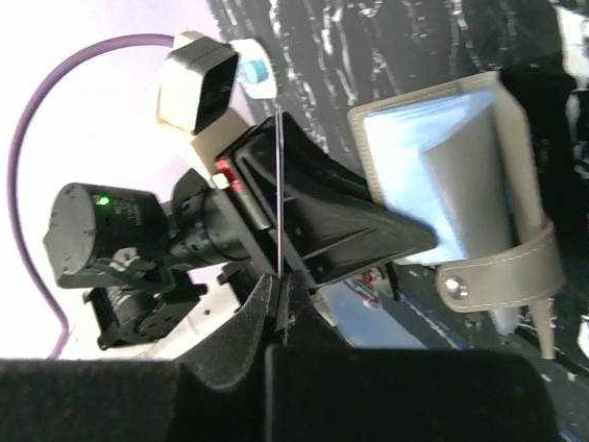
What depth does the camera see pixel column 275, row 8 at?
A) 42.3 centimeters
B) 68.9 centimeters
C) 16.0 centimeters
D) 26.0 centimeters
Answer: A
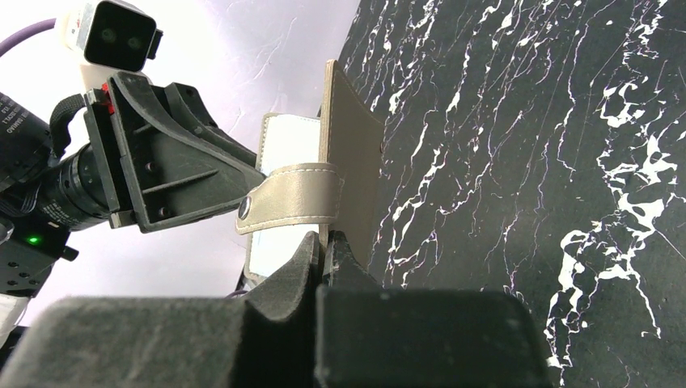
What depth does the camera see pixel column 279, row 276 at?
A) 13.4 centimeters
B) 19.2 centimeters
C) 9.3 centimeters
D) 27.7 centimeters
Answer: C
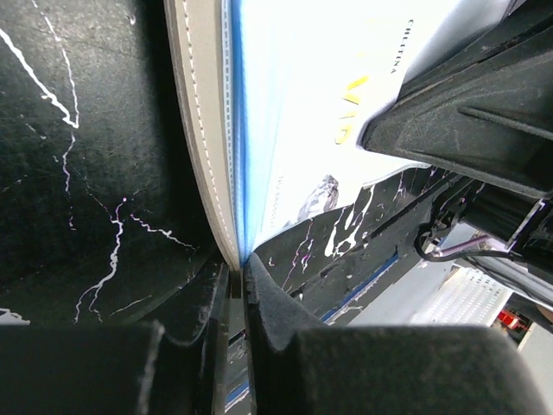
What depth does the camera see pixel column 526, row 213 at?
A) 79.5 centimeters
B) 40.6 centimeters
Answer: B
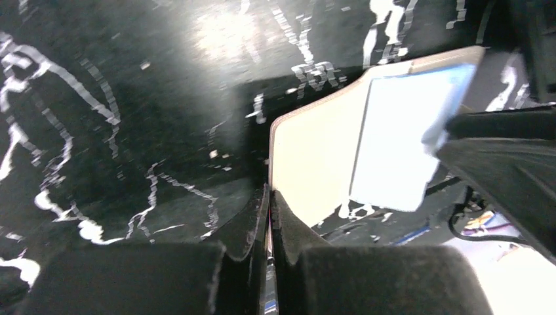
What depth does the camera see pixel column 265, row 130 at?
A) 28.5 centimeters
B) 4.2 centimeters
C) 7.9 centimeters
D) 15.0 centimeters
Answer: D
